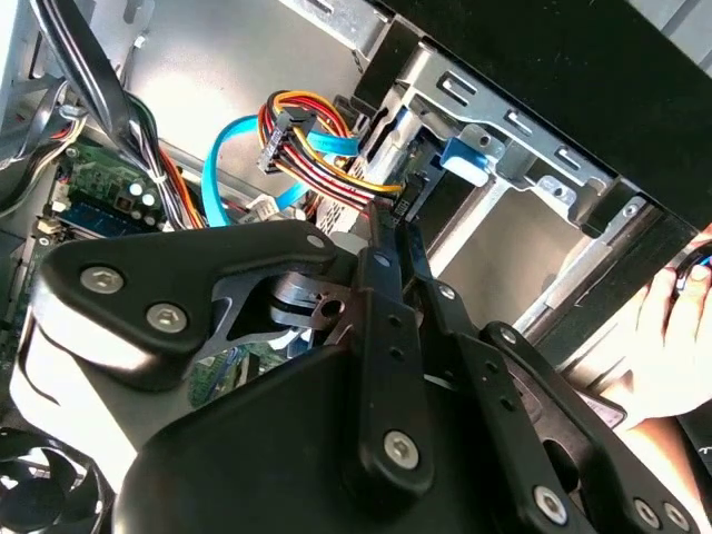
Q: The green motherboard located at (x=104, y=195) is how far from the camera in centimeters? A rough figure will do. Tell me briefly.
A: The green motherboard located at (x=104, y=195) sits about 29 cm away.
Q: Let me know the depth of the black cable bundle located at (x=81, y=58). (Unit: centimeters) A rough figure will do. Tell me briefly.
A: It's about 16 cm away.
